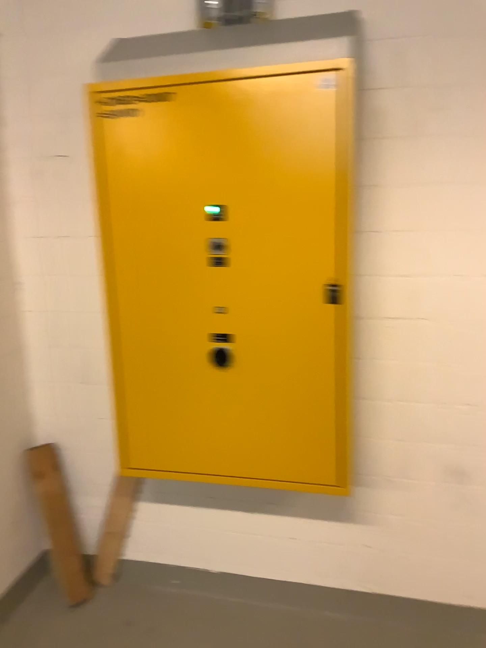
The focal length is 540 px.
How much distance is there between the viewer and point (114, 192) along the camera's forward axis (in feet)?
5.54

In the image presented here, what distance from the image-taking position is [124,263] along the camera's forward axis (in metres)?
1.72

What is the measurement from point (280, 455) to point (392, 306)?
0.64m

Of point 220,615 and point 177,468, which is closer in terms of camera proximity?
point 177,468

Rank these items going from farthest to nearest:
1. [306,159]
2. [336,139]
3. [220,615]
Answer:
[220,615], [336,139], [306,159]

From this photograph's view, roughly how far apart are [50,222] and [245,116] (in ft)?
3.08

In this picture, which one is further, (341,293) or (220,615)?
(220,615)

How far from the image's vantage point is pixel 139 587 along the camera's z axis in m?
2.28

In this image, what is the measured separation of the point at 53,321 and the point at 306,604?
1518mm

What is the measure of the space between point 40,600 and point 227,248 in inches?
67.5

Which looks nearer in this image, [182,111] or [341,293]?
[182,111]

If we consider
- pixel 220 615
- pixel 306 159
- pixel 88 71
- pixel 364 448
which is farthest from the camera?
pixel 220 615

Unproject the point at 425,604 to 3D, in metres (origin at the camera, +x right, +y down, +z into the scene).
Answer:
(0.71, 1.11, 2.08)

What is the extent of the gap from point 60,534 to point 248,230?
1.52 m

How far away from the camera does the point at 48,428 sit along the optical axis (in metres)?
2.28

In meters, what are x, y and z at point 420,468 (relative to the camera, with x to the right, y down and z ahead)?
(0.65, 0.55, 1.98)

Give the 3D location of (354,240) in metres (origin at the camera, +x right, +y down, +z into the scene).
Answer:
(0.39, -0.26, 1.87)

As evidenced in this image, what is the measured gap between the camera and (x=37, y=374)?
2232 millimetres

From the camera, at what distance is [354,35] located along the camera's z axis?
1.73 m

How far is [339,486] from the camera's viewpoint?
6.57 ft

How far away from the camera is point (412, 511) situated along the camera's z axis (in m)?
2.02

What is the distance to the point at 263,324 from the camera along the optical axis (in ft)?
5.47

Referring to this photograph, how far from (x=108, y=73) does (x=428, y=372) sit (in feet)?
4.74
